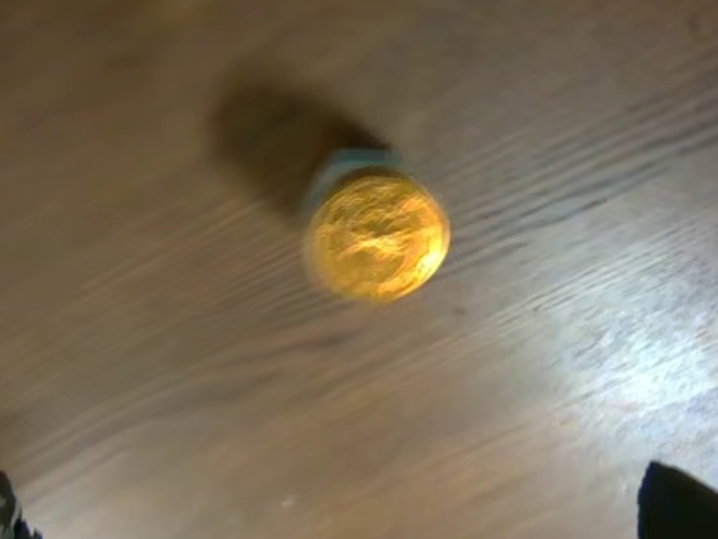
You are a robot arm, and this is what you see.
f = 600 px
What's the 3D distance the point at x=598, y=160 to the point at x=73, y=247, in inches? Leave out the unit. 7.9
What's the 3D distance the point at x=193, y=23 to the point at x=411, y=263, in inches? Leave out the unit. 4.4
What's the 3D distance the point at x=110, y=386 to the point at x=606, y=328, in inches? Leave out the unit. 8.2
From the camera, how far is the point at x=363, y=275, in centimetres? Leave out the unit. 18.3
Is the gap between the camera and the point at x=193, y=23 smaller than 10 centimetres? No.
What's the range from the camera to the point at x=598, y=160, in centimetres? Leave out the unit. 23.2
